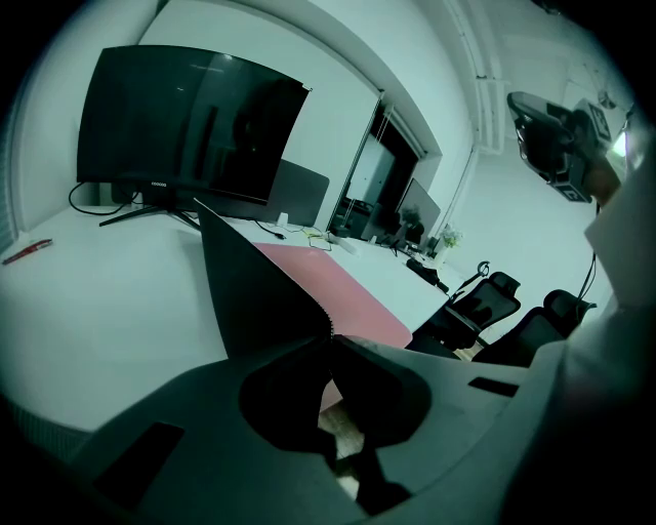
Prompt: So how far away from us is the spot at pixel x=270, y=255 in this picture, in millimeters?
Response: Around 394 millimeters.

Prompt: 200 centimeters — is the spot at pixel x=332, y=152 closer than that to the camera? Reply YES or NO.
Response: YES

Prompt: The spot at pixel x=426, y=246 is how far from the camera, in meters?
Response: Depth: 1.851 meters.

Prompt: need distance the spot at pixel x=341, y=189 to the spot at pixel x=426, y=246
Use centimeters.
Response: Approximately 150.5 centimeters.

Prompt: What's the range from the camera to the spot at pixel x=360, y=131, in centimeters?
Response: Roughly 84.1 centimeters.

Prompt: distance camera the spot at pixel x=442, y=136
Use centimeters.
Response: Somewhere near 105.9 centimeters.

